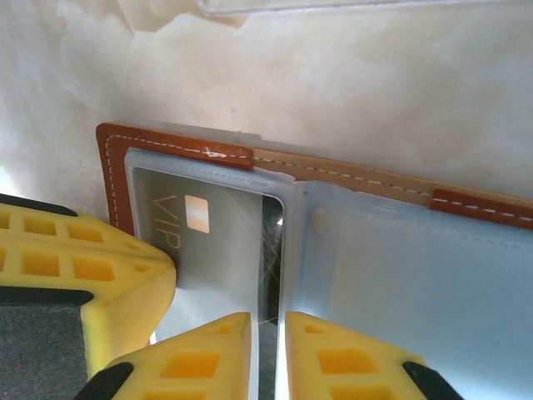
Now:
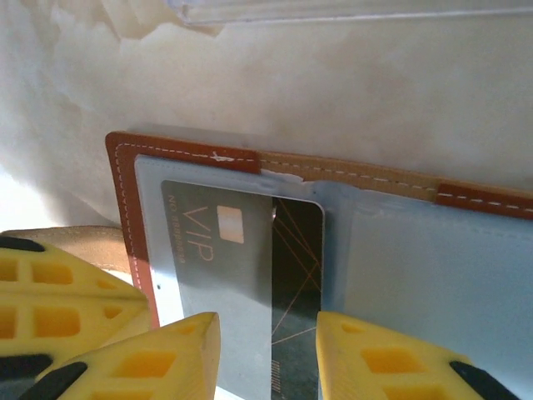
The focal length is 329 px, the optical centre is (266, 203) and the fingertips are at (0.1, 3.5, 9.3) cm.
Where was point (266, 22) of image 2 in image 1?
[295, 12]
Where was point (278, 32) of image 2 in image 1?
[310, 23]
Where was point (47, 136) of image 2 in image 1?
[47, 134]
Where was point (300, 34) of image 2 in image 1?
[334, 24]
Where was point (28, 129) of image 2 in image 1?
[28, 127]
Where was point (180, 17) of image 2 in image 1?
[200, 7]
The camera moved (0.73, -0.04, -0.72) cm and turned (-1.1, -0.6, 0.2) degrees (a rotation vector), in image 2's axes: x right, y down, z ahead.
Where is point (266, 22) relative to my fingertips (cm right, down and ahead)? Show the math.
Match in image 1: (295, 12)
Lens distortion: small
Without the rotation = (295, 12) rotated by (1.1, 0.6, -0.2) degrees = (298, 3)
Parallax in x = 298 - 266 = 32 px
Pixels from centre = 298 - 266 = 32 px
Depth = (focal length * move right - pixels from centre * move ahead) / parallax = (329 * 0.73 - 32 * (-0.72)) / 32 = (240.17 - (-23.04)) / 32 = 263.21 / 32 = 8.2 cm
Right of the camera = (x - centre x) * depth / focal length = (266 - 266) * 8.2 / 329 = 0.0 cm
Down from the camera = (y - centre y) * depth / focal length = (22 - 203) * 8.2 / 329 = -4.5 cm
From the fingertips = (right, down, depth) - fingertips = (0.0, -4.5, 8.2) - (0.1, 3.5, 9.3) = (-0.1, -8.0, -1.1) cm
Would the fingertips close on that exact spot? no
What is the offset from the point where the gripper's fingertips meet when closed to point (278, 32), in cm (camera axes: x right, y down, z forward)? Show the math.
Match in image 1: (310, 23)
Lens distortion: small
Without the rotation = (310, 23) rotated by (1.1, 0.6, -0.2) degrees = (313, 14)
Parallax in x = 313 - 278 = 35 px
Pixels from centre = 313 - 266 = 47 px
Depth = (focal length * move right - pixels from centre * move ahead) / parallax = (329 * 0.73 - 47 * (-0.72)) / 35 = (240.17 - (-33.84)) / 35 = 274.01 / 35 = 7.8 cm
Right of the camera = (x - centre x) * depth / focal length = (278 - 266) * 7.8 / 329 = 0.3 cm
Down from the camera = (y - centre y) * depth / focal length = (32 - 203) * 7.8 / 329 = -4.1 cm
From the fingertips = (right, down, depth) - fingertips = (0.3, -4.1, 7.8) - (0.1, 3.5, 9.3) = (0.2, -7.6, -1.5) cm
Would the fingertips close on that exact spot? no
